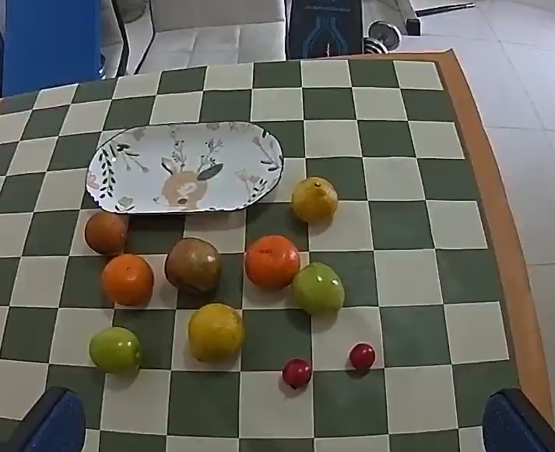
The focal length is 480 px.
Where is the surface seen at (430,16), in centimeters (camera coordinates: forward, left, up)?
(207.8, -73.1, 101.5)

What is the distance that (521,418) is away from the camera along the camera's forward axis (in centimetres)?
9.2

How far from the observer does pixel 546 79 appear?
184.2cm

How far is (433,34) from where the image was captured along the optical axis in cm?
199.7

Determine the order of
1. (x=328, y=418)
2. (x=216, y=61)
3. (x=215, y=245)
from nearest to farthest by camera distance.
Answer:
(x=328, y=418)
(x=215, y=245)
(x=216, y=61)

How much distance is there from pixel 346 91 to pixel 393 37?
1.272 m

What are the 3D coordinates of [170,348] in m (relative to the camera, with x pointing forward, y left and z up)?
(0.529, 0.124, -0.140)

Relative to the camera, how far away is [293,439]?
46.9 cm

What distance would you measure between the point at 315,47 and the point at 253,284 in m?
1.379

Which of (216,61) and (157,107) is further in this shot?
(216,61)

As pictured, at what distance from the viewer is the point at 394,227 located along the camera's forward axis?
601mm

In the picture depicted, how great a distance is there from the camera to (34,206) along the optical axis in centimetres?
64.9

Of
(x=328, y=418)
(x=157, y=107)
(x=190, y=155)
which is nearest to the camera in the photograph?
(x=328, y=418)

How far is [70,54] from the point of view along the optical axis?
3.768 ft

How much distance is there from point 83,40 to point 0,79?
0.317 metres

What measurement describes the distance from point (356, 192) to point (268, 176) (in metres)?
0.118

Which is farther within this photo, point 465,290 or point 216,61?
point 216,61

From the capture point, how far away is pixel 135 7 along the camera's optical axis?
2.193m

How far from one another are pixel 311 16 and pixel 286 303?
154.4cm

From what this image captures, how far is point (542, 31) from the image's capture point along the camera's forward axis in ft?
6.764

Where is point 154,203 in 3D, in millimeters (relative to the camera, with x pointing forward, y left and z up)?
(629, 164, 31)

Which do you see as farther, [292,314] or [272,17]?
[272,17]

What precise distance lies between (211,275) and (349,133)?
1.002 feet
